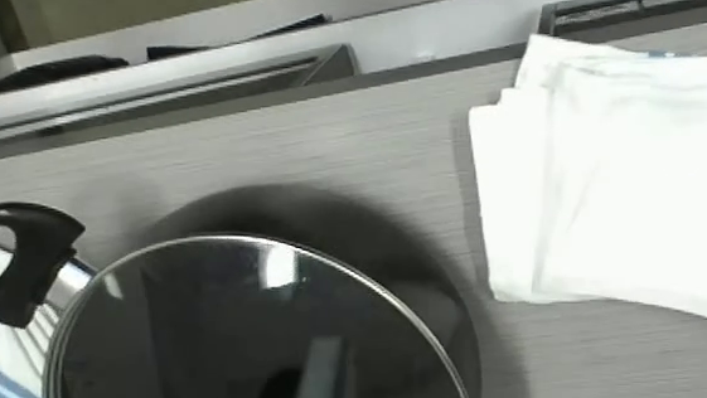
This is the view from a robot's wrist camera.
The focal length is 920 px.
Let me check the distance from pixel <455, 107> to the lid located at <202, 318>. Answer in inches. About 7.1 inches
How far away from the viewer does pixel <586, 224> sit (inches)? About 20.4 inches
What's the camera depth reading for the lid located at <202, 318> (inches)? About 19.2 inches
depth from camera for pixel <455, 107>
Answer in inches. About 20.6 inches
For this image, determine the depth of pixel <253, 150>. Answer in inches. About 22.1 inches
